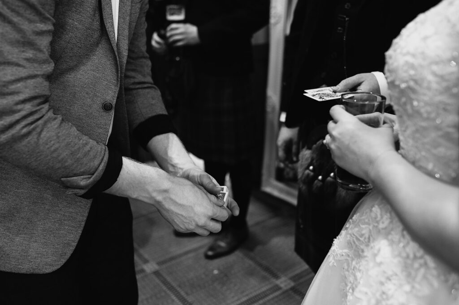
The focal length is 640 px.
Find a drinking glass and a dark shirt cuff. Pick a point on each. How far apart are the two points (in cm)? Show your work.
Drinking glass: pixel (370, 117), depth ≈ 101.9 cm
Dark shirt cuff: pixel (107, 175), depth ≈ 107.1 cm
Gap in the image plane ≈ 43.8 cm
Depth gap = 107.1 − 101.9 = 5.2 cm
Distance = √(gap in the image plane² + depth gap²) = √(43.8² + 5.2²) = 44.1 cm
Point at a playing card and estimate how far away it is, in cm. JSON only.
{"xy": [322, 94], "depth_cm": 115.2}
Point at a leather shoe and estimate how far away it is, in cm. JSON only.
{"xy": [227, 243], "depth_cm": 211.1}
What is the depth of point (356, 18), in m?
1.307
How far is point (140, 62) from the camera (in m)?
1.326
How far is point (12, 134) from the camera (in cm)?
98.0
